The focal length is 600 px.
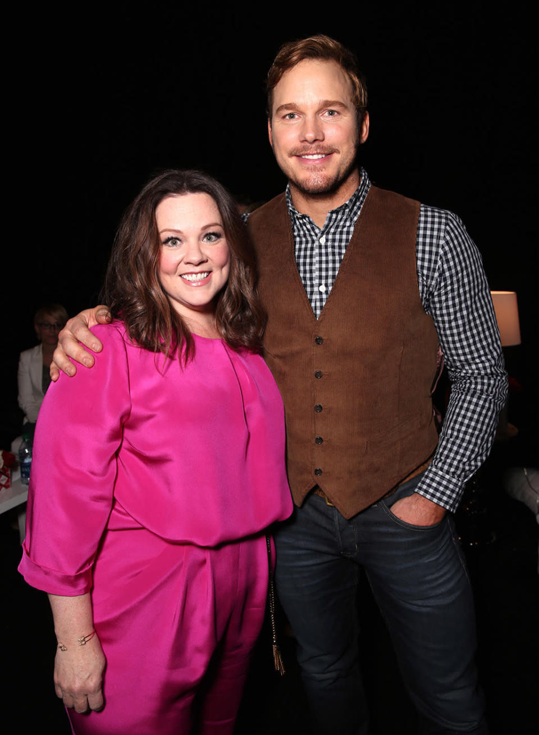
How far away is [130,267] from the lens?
1311 mm

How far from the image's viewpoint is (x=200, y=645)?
1.30 m

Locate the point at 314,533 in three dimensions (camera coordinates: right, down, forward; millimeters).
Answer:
(116, 432, 1567)

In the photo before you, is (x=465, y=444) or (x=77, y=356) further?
(x=465, y=444)

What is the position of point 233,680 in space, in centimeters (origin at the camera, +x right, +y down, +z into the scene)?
(-9, 78, 150)

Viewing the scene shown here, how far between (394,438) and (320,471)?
20cm

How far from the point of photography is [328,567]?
1.61 metres

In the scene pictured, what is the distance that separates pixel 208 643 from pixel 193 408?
52cm

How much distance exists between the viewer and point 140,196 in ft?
4.33

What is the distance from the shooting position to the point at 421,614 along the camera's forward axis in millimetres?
1511

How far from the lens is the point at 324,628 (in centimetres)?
162

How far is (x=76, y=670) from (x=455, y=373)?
3.69 feet

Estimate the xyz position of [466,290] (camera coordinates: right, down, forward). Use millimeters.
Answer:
(474, -185, 1448)

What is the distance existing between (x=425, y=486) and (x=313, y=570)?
378 millimetres

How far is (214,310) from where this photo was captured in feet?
4.83

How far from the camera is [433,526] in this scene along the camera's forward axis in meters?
1.51

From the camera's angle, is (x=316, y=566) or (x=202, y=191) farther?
(x=316, y=566)

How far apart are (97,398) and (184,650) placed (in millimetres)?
578

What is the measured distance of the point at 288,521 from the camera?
5.24 feet

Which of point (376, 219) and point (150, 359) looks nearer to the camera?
point (150, 359)

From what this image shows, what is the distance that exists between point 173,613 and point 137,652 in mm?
111
